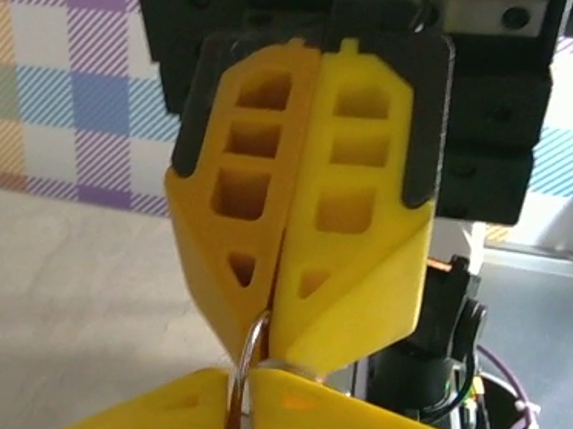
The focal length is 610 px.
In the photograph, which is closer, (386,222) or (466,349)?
(386,222)

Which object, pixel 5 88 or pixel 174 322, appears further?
pixel 5 88

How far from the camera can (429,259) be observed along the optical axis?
460 mm

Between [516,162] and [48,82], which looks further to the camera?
[48,82]

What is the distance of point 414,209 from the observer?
10.6 cm

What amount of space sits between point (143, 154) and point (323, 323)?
0.795 metres

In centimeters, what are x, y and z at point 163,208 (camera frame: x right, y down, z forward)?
(-18.4, -1.0, 89.1)

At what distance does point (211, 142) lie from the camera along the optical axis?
0.376 ft

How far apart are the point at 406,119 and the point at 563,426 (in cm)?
51.6

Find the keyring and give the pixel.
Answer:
[235, 395]

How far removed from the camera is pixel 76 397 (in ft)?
1.678

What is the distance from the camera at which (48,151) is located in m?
0.885

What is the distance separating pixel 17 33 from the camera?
0.806 m

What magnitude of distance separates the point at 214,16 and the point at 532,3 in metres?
0.073

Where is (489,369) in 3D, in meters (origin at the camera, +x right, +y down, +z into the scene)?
(0.190, 0.145, 0.596)

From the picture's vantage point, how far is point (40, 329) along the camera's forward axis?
1.907 ft

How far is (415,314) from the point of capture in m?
0.120

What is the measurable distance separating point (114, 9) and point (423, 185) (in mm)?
756
